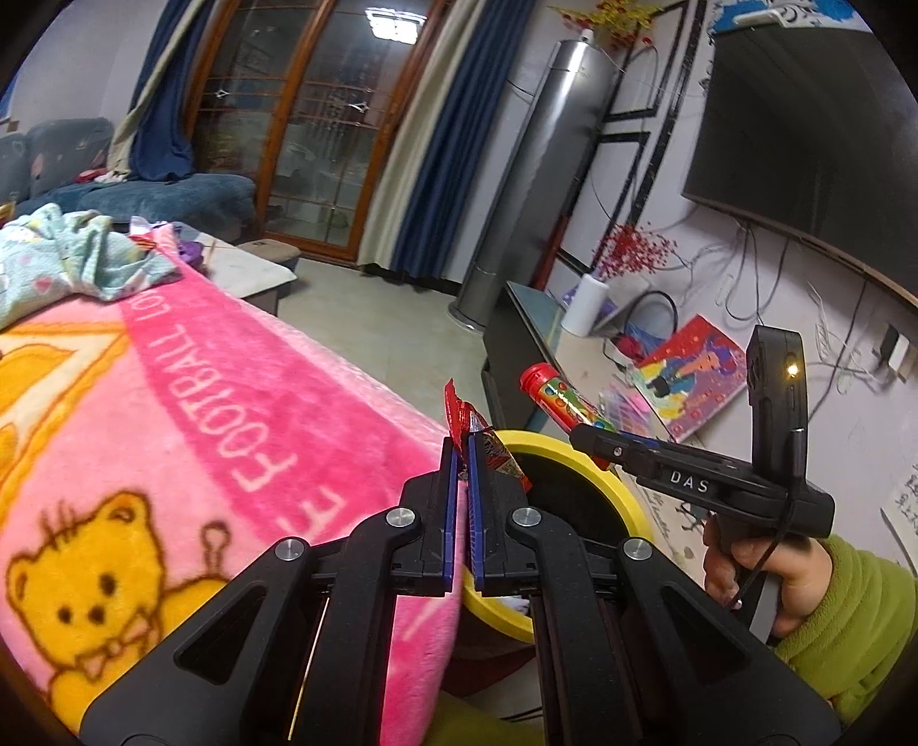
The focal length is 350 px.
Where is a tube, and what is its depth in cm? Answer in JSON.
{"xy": [560, 396], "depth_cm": 24.1}
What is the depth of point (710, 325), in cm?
80.4
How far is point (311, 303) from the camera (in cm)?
163.0
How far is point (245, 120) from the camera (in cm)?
167.2
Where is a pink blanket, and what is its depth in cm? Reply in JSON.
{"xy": [201, 402], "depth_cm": 24.1}
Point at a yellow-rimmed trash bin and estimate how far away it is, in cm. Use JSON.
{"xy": [617, 488], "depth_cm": 40.2}
